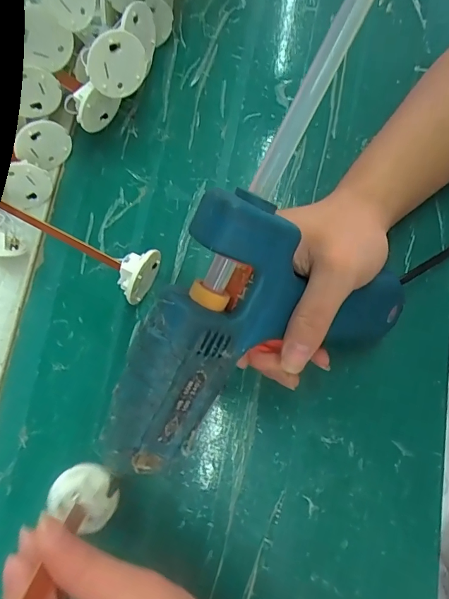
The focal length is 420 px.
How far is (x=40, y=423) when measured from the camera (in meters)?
0.280

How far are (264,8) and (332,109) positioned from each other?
0.115m

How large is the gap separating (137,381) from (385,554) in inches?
7.91

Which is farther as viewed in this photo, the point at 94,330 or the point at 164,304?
the point at 94,330

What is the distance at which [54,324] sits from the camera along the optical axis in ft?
0.967

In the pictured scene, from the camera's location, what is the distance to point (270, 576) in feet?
0.868

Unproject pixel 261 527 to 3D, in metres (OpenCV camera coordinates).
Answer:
(0.024, 0.145, 0.270)

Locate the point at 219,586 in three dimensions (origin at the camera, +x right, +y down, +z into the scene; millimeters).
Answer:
(-3, 175, 259)

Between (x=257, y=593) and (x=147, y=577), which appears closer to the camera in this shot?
(x=147, y=577)

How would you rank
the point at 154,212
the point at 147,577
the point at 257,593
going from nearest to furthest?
the point at 147,577 < the point at 257,593 < the point at 154,212

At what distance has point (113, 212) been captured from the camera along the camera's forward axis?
315 millimetres

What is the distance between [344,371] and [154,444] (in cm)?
14.4

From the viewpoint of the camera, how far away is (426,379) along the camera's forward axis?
11.46 inches

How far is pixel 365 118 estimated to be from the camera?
345 mm

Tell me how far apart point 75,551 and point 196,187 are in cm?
24.2

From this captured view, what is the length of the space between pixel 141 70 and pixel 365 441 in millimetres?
288

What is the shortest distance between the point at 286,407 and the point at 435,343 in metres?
0.113

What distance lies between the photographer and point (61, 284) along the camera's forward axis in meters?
0.302

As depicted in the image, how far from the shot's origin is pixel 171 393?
20.3 cm

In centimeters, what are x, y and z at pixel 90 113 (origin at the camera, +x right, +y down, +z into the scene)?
(-9.1, -12.5, 28.6)

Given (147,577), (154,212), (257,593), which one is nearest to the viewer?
(147,577)

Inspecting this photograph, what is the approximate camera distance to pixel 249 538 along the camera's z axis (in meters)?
0.269

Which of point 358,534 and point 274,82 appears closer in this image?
point 358,534
